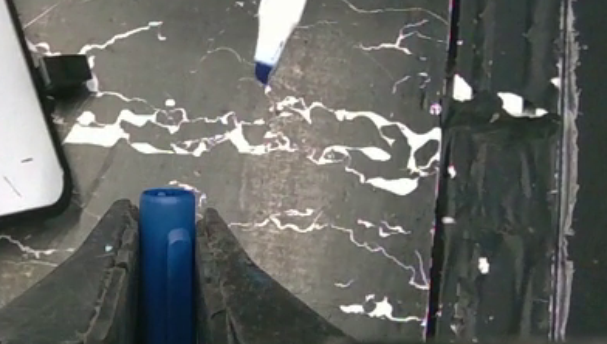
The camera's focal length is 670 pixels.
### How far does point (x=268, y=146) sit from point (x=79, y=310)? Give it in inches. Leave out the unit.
10.5

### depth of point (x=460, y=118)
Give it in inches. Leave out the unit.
14.9

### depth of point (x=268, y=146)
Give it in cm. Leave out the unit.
34.7

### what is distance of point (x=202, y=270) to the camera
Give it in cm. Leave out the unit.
10.3

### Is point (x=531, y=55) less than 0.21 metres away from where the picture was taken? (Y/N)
N

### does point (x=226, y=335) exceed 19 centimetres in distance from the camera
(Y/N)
N

